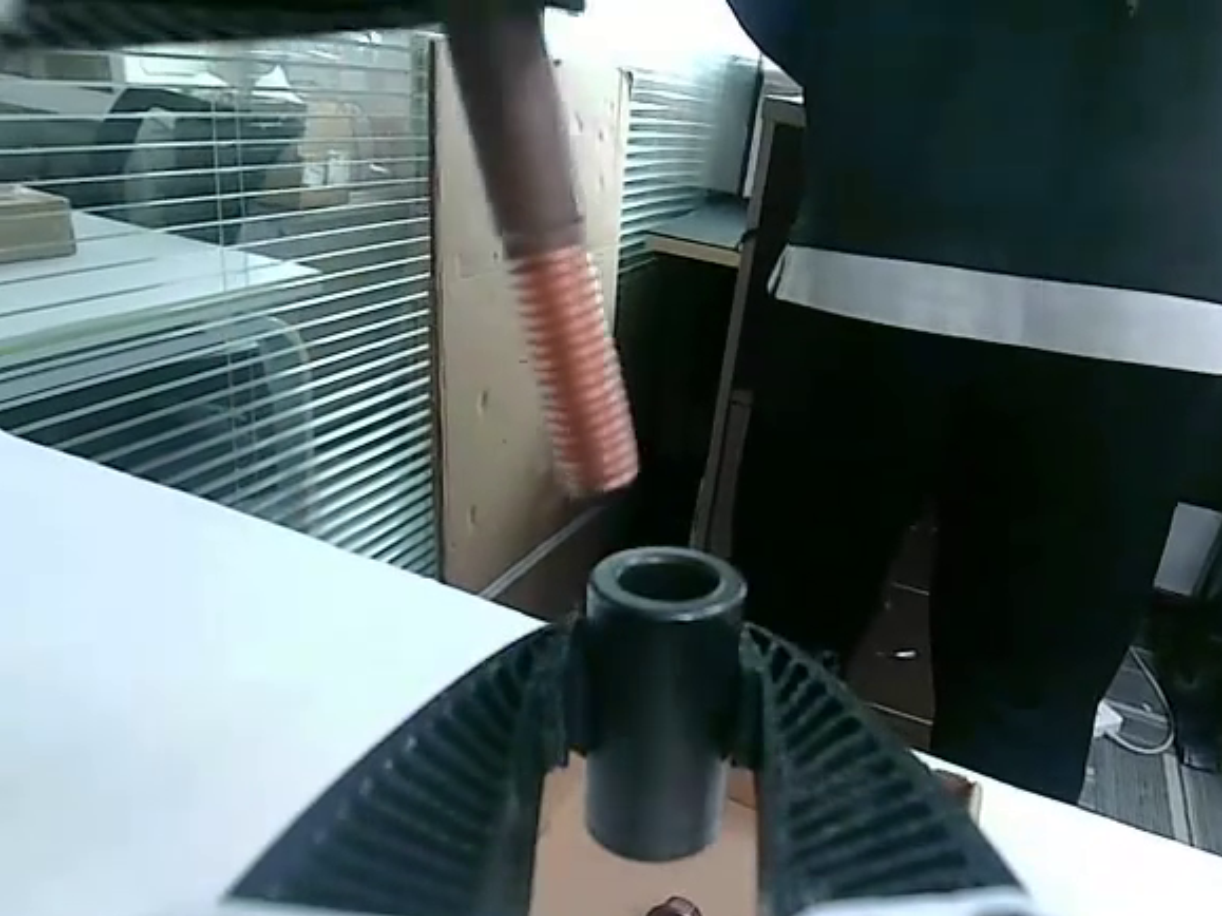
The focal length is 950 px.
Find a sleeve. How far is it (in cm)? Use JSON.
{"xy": [665, 634], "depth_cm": 12.7}
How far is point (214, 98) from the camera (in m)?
0.818
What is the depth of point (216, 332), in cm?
88.7
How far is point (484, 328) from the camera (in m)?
1.206
